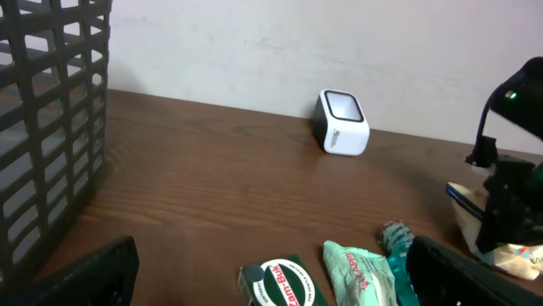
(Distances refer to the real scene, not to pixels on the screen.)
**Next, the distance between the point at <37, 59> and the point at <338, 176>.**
~401 mm

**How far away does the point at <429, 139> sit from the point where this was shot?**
~700 mm

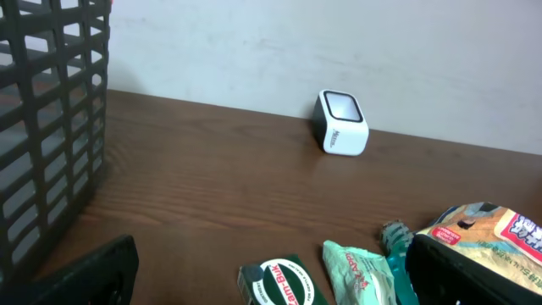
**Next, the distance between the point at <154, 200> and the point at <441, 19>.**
~631 mm

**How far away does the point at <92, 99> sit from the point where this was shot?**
~244 mm

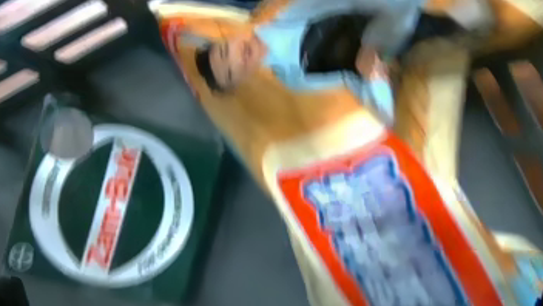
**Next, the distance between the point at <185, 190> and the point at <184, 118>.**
~33 mm

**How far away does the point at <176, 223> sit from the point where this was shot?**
~181 mm

